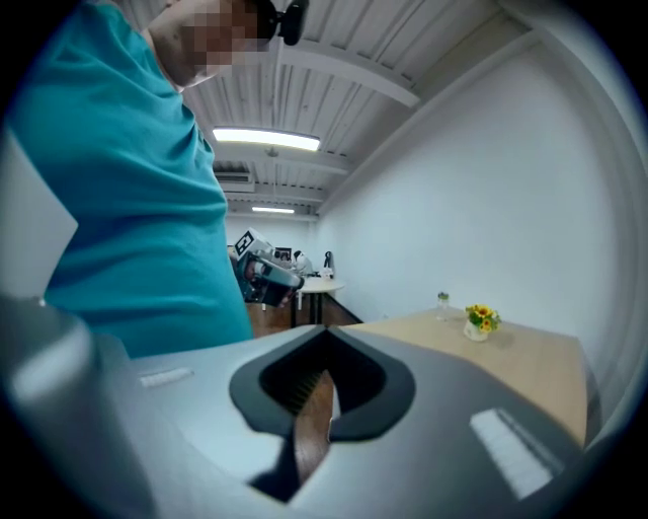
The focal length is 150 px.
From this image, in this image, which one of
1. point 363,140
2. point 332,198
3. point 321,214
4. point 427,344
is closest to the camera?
point 427,344

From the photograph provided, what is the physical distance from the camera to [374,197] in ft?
6.812

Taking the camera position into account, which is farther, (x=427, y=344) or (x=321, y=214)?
(x=321, y=214)

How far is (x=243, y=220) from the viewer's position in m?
4.648

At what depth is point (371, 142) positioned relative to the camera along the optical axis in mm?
1879

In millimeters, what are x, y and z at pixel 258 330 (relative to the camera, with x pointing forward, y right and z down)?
(1928, -953, 1105)

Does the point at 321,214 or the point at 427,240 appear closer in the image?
the point at 427,240

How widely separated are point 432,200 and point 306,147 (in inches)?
56.66

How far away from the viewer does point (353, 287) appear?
2.592 m

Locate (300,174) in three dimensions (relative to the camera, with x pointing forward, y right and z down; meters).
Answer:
(3.323, -0.597, -1.849)

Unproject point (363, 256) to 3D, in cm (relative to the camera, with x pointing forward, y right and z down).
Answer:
(232.0, 59.7, 5.5)

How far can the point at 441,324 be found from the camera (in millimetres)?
711

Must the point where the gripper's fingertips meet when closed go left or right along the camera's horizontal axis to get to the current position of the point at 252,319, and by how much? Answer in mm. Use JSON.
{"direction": "left", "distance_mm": 1192}

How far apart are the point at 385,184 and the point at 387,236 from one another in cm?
69.3

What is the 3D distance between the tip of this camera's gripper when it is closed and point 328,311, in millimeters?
2977

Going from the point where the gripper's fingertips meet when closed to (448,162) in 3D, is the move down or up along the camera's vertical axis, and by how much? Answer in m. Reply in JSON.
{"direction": "up", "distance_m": 0.830}

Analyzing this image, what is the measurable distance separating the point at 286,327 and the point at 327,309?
106.8 centimetres

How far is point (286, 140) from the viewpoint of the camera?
1386 mm

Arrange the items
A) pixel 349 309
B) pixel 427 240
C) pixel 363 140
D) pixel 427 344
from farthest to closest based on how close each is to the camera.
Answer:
pixel 349 309
pixel 363 140
pixel 427 240
pixel 427 344

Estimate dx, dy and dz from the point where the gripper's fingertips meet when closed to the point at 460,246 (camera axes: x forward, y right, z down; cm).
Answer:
(84.3, 104.7, -10.4)

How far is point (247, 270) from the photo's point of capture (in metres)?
0.292

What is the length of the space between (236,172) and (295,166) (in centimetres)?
127.1

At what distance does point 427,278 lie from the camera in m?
1.245

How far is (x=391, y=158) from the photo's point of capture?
5.519 feet

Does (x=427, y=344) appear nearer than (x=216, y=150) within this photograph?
Yes

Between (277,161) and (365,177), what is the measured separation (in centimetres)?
144.4

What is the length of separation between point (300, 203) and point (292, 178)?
1.334m
